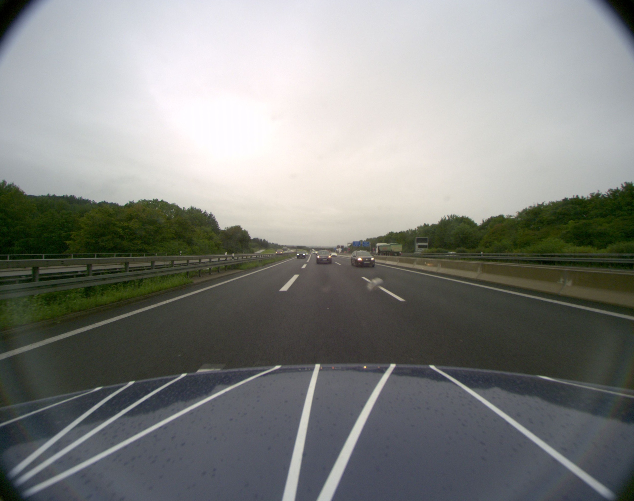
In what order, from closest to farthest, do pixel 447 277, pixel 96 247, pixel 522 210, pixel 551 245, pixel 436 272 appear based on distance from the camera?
pixel 447 277 → pixel 436 272 → pixel 551 245 → pixel 96 247 → pixel 522 210

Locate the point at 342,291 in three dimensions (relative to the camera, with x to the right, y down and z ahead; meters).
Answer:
(0.99, 1.56, 9.00)

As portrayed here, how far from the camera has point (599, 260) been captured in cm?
1830

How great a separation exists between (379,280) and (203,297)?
8187mm

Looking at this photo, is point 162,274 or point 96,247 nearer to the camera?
point 162,274

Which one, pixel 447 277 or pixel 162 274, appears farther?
pixel 447 277

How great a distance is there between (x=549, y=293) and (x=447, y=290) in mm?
2847

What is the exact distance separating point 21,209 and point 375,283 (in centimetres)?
8951

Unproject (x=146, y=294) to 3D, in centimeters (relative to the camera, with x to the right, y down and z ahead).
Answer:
(-643, 154, 836)

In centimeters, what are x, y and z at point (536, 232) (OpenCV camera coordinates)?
(4677, -446, 4781)

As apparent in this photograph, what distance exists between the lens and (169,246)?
3694 centimetres

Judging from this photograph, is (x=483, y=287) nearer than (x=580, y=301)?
No

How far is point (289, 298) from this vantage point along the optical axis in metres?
8.00

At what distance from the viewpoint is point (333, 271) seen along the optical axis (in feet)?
58.0

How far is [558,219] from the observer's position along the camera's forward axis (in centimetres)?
4647

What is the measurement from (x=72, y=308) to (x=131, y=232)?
34.2 m

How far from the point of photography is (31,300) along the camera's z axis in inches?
212

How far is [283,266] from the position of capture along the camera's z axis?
79.5 ft

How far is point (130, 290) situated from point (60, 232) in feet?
243

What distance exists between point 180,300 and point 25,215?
277ft

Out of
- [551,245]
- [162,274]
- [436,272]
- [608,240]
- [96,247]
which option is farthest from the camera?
[608,240]

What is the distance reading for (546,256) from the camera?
75.3 feet

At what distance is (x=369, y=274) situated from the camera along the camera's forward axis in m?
14.7
